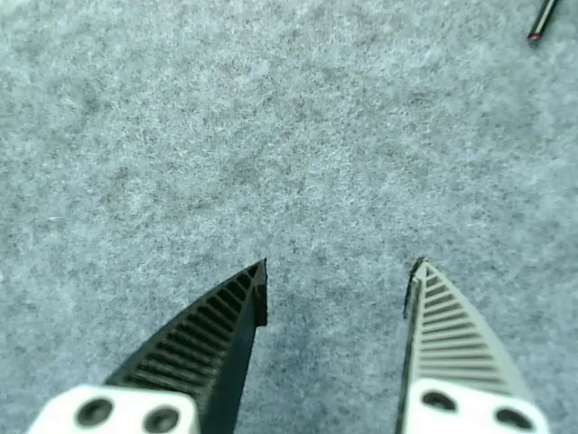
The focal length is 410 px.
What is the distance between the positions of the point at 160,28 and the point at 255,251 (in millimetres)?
86

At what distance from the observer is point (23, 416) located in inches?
5.82

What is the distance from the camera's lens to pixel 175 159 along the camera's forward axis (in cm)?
14.2

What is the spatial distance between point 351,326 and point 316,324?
0.037 feet

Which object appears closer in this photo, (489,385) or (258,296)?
(489,385)

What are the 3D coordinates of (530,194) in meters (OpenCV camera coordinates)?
(0.073, -0.007, 0.124)

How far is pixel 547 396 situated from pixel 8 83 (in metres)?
0.214

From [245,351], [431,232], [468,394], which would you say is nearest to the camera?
[468,394]

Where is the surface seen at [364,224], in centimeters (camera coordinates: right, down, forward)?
(2.4, 0.2, 13.2)

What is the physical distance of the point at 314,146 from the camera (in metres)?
0.135

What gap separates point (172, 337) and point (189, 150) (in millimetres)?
70

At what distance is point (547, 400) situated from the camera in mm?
121

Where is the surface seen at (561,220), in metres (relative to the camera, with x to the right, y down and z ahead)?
(0.081, 0.001, 0.122)

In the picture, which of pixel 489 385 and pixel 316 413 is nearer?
pixel 489 385

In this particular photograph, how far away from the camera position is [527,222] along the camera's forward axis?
0.124 metres

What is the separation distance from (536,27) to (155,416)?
145mm

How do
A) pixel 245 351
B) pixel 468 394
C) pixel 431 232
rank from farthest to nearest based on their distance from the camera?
pixel 431 232 → pixel 245 351 → pixel 468 394

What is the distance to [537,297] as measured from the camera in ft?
0.401

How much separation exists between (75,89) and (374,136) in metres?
0.109

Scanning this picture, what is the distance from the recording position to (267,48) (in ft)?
0.454

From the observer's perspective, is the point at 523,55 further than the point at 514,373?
Yes

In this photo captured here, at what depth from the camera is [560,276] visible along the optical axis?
0.121 metres

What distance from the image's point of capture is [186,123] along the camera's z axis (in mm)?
142
